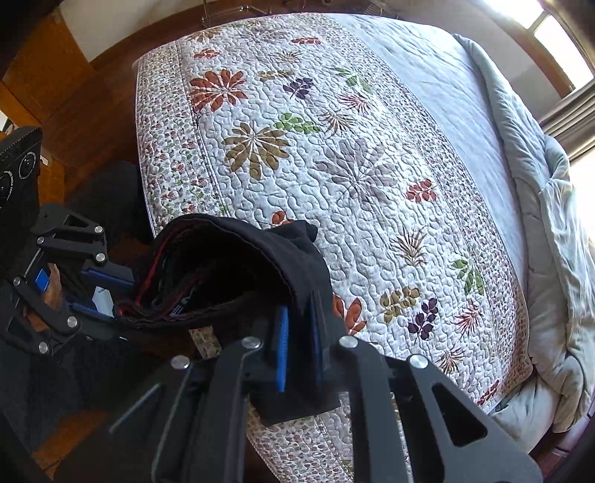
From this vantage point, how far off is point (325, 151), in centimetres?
approx. 44.2 cm

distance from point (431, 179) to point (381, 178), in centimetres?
approx. 15.0 cm

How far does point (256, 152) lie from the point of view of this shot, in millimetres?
approx. 428 mm

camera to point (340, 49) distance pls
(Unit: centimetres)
approx. 53.3 cm

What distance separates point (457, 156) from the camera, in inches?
approx. 19.9 in

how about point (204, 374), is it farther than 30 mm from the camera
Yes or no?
yes

